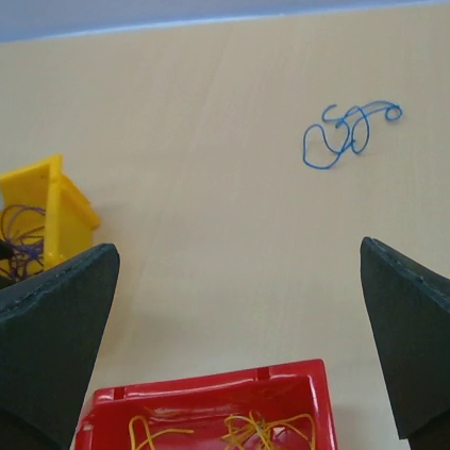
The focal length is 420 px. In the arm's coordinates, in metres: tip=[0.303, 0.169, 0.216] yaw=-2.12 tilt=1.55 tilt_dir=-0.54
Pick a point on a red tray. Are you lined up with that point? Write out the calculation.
Red tray: pixel (279, 392)
Going straight down, the gripper lands at: (294, 359)
Offset right in the image ≈ -0.011 m
Offset up in the image ≈ -0.014 m
Image right, in the arm's axes = (cos(yaw), sin(yaw)) = (cos(-2.12), sin(-2.12)) = (-0.522, -0.853)
Image up, in the arm's axes = (-sin(yaw), cos(yaw)) = (0.853, -0.522)
Move = offset right × image right + offset up × image up = -0.011 × (-0.522, -0.853) + (-0.014) × (0.853, -0.522) = (-0.006, 0.017) m
Goal = tip + move = (0.303, 0.169) + (-0.006, 0.017) = (0.297, 0.186) m
Distance to move = √((-0.006)² + 0.017²) = 0.018 m
Lined up (within 0.02 m)? 0.018 < 0.02, so yes
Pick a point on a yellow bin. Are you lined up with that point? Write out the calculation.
Yellow bin: pixel (38, 184)
Going straight down, the gripper lands at: (294, 359)
Offset right in the image ≈ -0.238 m
Offset up in the image ≈ 0.186 m
Image right, in the arm's axes = (cos(yaw), sin(yaw)) = (cos(-2.12), sin(-2.12)) = (-0.522, -0.853)
Image up, in the arm's axes = (-sin(yaw), cos(yaw)) = (0.853, -0.522)
Move = offset right × image right + offset up × image up = -0.238 × (-0.522, -0.853) + 0.186 × (0.853, -0.522) = (0.283, 0.106) m
Goal = tip + move = (0.303, 0.169) + (0.283, 0.106) = (0.586, 0.275) m
Distance to move = √(0.283² + 0.106²) = 0.302 m
Lined up (within 0.02 m)? 0.302 ≥ 0.02, so no
